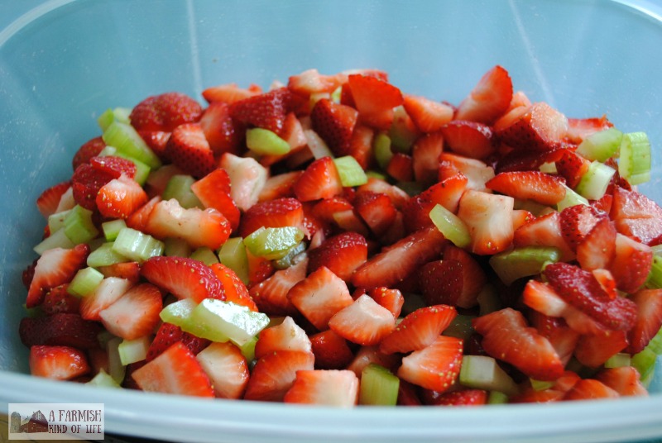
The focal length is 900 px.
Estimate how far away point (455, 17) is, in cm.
40.0
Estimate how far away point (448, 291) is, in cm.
29.4
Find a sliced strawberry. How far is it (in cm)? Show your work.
Location: (590, 296)
Endpoints: (545, 267), (633, 324)
Size in the image = √((633 − 545)² + (324 − 267)²) = 105 px
Real size ≈ 3.1 cm
Distance = focal length × real size ÷ size in the image = 900 × 3.1 ÷ 105 = 26.6 cm
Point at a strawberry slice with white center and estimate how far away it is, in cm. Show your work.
Location: (400, 259)
Endpoints: (354, 285), (443, 235)
Size in the image = √((443 − 354)² + (285 − 235)²) = 102 px
Real size ≈ 3.5 cm
Distance = focal length × real size ÷ size in the image = 900 × 3.5 ÷ 102 = 30.9 cm
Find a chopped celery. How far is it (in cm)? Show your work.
Location: (522, 262)
Endpoints: (492, 269), (558, 253)
Size in the image = √((558 − 492)² + (269 − 253)²) = 68 px
Real size ≈ 2.2 cm
Distance = focal length × real size ÷ size in the image = 900 × 2.2 ÷ 68 = 29.1 cm
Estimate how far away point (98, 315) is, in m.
0.294
